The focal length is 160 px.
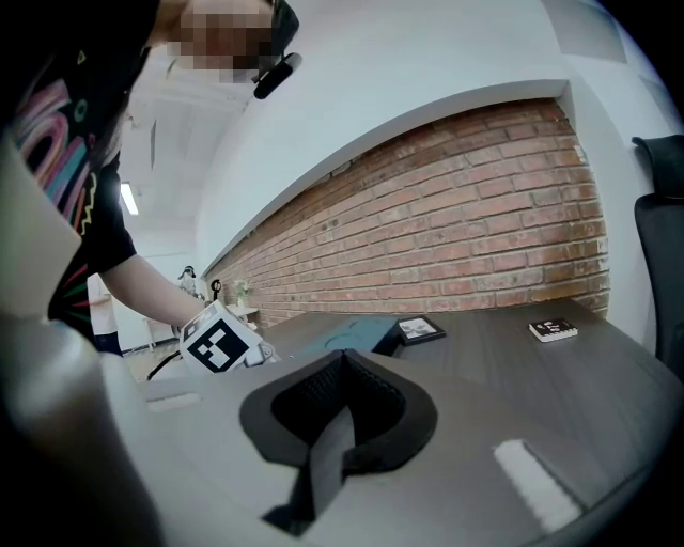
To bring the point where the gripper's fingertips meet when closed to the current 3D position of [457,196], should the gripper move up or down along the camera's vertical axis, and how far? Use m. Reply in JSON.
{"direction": "up", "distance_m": 0.303}

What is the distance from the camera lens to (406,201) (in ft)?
1.791

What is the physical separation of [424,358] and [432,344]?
6.1cm

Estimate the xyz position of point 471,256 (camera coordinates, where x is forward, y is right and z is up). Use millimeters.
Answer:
(444, 418, 48)

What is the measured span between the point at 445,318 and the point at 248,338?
538mm

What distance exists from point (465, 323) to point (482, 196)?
40.2 cm

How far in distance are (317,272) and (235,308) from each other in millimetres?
1252

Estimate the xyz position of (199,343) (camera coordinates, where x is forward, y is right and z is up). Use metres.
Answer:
(0.127, -0.149, -0.075)

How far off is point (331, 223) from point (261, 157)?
729mm

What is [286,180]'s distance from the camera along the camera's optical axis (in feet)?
2.418

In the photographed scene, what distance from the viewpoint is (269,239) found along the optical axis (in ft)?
3.747

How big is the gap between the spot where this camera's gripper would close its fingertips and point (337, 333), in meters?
0.315

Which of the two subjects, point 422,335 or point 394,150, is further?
point 394,150

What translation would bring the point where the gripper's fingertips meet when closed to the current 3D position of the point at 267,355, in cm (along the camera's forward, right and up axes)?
(8.1, -9.3, -5.7)

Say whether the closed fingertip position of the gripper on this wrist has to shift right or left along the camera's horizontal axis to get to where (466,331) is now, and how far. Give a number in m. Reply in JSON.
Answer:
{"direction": "right", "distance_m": 0.332}

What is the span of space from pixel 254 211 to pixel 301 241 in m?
0.432

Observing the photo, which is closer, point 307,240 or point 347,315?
point 347,315

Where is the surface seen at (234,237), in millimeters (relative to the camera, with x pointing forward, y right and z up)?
(1273, -972, 305)

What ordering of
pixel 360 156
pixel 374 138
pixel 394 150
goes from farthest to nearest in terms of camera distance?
pixel 360 156
pixel 394 150
pixel 374 138

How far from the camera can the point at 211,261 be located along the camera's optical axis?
192.3 centimetres

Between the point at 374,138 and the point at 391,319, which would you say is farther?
the point at 374,138

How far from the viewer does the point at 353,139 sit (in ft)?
1.609

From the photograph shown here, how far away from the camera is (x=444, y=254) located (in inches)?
19.55

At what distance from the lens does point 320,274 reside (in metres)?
0.860

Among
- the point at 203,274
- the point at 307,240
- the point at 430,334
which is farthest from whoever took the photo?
the point at 203,274

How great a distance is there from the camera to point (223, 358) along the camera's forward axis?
0.469 feet

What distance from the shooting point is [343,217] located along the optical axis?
0.723 m
